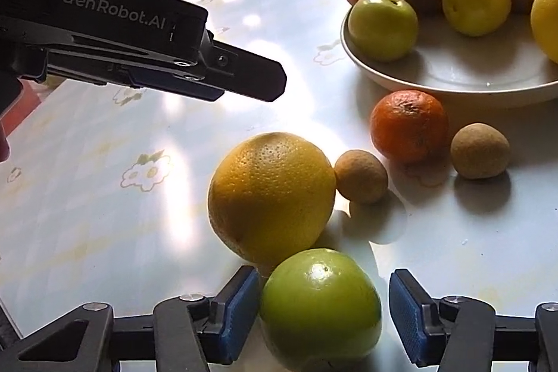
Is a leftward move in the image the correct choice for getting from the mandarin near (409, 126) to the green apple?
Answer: Yes
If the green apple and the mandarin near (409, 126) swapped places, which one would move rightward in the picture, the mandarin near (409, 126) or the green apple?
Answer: The green apple
